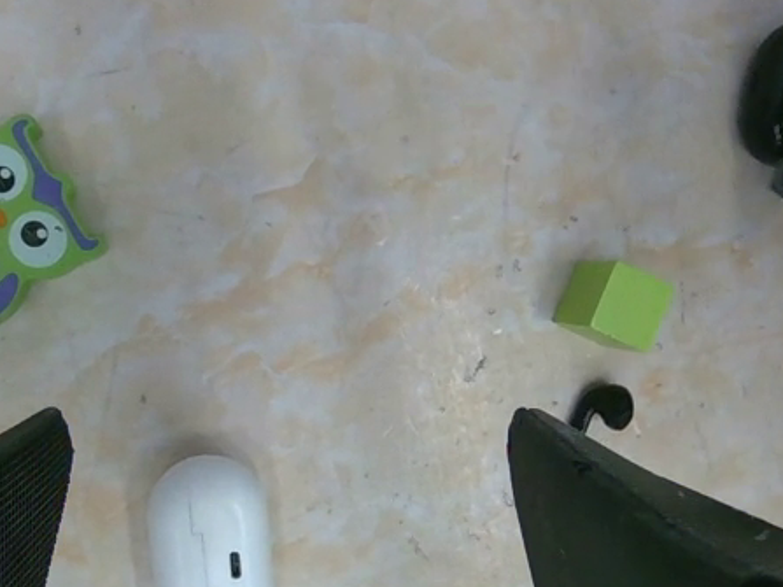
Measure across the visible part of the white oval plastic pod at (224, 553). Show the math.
True size ≈ 3.9 cm
Endpoints: (151, 560), (270, 550)
Size in the image = sqrt((270 - 151)^2 + (560 - 550)^2) = 119 px
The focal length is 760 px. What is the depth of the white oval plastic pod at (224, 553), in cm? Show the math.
Distance = focal length * true size / size in the image = 760 * 3.9 / 119 = 24.9 cm
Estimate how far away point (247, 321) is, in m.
0.265
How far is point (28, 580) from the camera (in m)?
0.125
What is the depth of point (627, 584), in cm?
9.6
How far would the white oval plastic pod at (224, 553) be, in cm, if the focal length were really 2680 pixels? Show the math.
Distance = focal length * true size / size in the image = 2680 * 3.9 / 119 = 87.8 cm
